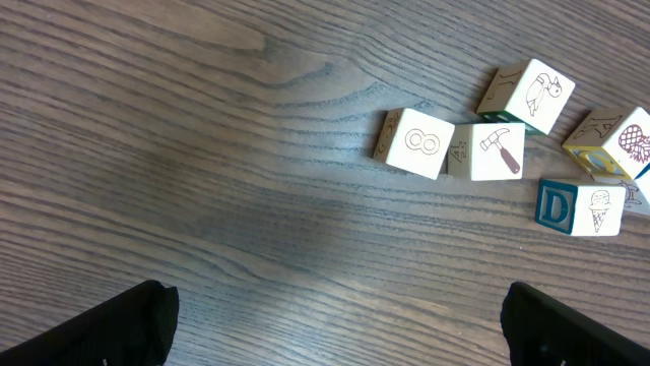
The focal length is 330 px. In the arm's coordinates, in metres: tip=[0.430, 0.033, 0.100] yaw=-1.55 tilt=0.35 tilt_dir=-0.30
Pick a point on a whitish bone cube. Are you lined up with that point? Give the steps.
Whitish bone cube: at (579, 204)
Where the gripper would land: (303, 217)
Error right in the picture ≈ 0.157 m
Error up in the picture ≈ 0.012 m
Picture right, in the arm's axes = (cos(yaw), sin(yaw)) = (cos(-1.55), sin(-1.55)) = (0.021, -1.000)
Picture up, in the arm's axes = (-sin(yaw), cos(yaw)) = (1.000, 0.021)
Move = error right × picture right + error up × picture up = 0.157 × (0.021, -1.000) + 0.012 × (1.000, 0.021) = (0.015, -0.157) m
Target = tip + move = (0.430, 0.033) + (0.015, -0.157) = (0.445, -0.124) m
Length of the move = √(0.015² + (-0.157)²) = 0.158 m
Lined up (within 0.02 m)? 0.158 ≥ 0.02, so no
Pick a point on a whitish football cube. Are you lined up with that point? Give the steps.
Whitish football cube: at (411, 147)
Where the gripper would land: (303, 217)
Error right in the picture ≈ 0.054 m
Error up in the picture ≈ 0.043 m
Picture right, in the arm's axes = (cos(yaw), sin(yaw)) = (cos(-1.55), sin(-1.55)) = (0.021, -1.000)
Picture up, in the arm's axes = (-sin(yaw), cos(yaw)) = (1.000, 0.021)
Move = error right × picture right + error up × picture up = 0.054 × (0.021, -1.000) + 0.043 × (1.000, 0.021) = (0.044, -0.053) m
Target = tip + move = (0.430, 0.033) + (0.044, -0.053) = (0.474, -0.020) m
Length of the move = √(0.044² + (-0.053)²) = 0.069 m
Lined up (within 0.02 m)? 0.069 ≥ 0.02, so no
